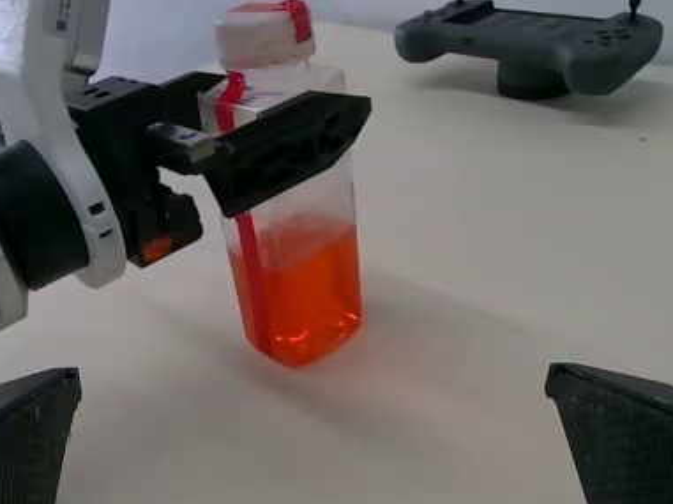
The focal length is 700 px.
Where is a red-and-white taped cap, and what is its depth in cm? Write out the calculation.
Location: (257, 32)
Opposite edges: (218, 40), (311, 28)
Apparent size = √((311 − 218)² + (40 − 28)²) = 94 px
True size ≈ 3.4 cm
Depth = focal length × true size ÷ apparent size = 700 × 3.4 ÷ 94 = 25.3 cm
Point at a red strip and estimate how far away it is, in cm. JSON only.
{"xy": [228, 101], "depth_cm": 25.8}
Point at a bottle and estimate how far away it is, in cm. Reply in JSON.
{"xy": [292, 248], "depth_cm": 29.6}
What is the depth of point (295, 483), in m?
0.278
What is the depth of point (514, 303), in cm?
34.7
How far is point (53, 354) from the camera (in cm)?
37.3
